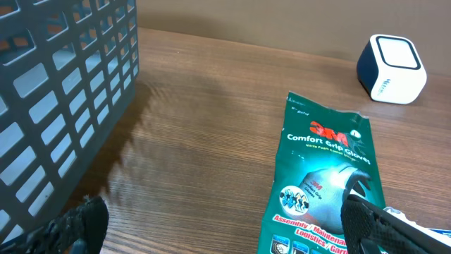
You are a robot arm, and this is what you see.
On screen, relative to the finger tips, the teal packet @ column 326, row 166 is higher.
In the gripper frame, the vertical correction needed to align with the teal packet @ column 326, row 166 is 9 cm down.
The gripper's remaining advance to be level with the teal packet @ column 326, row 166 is 16 cm.
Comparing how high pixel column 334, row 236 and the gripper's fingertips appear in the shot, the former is lower.
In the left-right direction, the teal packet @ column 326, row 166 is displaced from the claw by 12 cm to the right.
